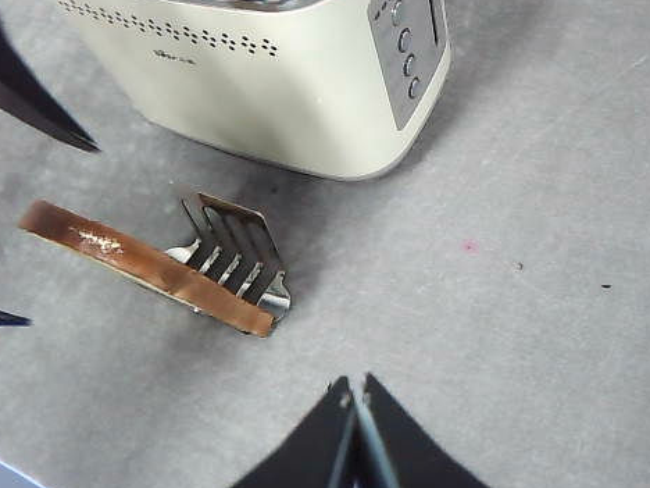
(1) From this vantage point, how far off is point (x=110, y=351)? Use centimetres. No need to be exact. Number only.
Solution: 45
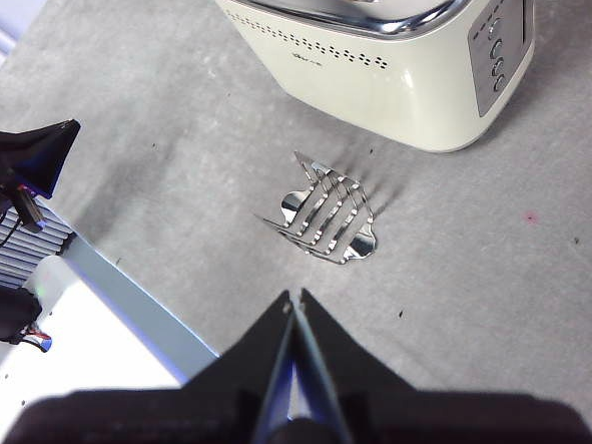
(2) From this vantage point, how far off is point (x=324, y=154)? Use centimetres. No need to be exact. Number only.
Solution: 48
